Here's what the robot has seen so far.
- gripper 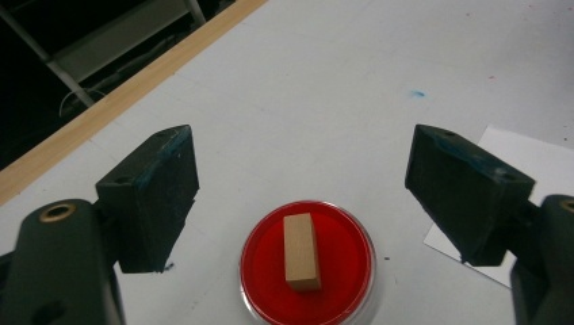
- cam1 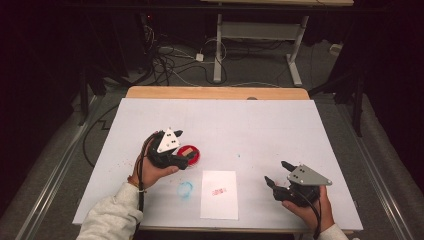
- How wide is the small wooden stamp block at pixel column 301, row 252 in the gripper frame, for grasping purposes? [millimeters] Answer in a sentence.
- My estimate is 16 millimetres.
